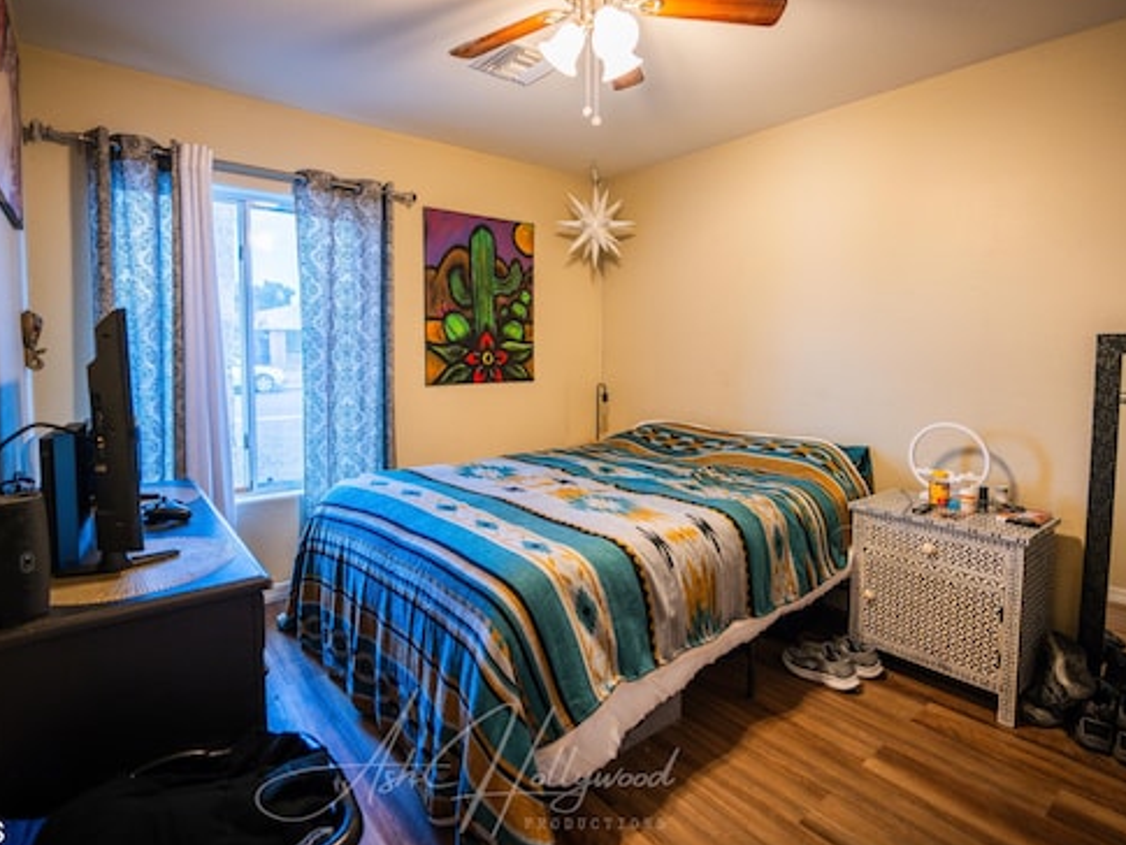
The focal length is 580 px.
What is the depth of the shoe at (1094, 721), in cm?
194.1
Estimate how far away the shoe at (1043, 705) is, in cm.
205.1
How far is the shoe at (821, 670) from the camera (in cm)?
235.8
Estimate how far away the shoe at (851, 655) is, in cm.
241.0
